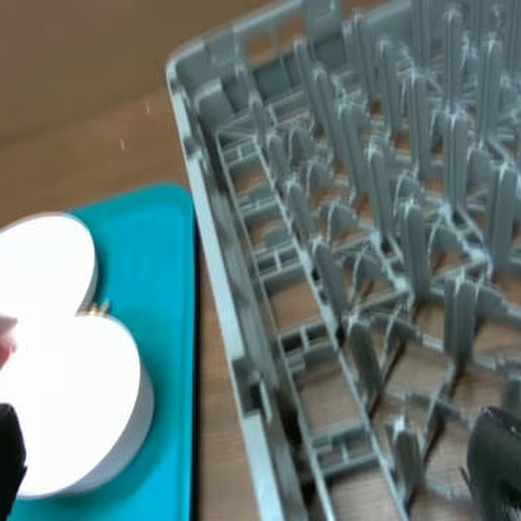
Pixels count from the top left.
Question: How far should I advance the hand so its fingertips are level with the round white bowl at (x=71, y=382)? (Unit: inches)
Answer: 8.1

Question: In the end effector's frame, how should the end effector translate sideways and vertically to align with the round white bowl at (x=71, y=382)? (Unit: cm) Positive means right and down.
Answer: -12.8, 15.7

